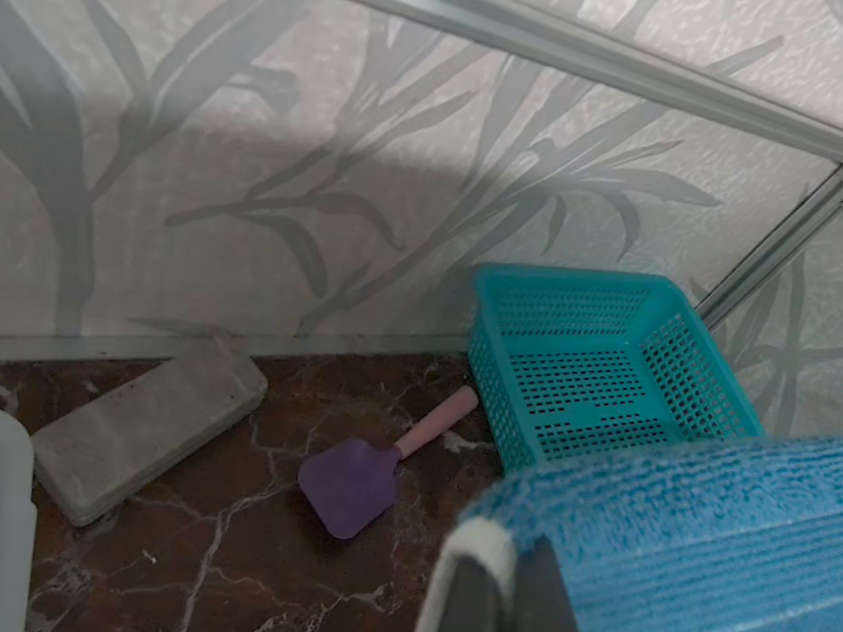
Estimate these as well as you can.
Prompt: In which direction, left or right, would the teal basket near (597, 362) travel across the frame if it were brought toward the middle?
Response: Left

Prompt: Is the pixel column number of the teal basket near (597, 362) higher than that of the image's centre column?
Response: Yes

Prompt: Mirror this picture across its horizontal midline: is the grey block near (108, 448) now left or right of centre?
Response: Left

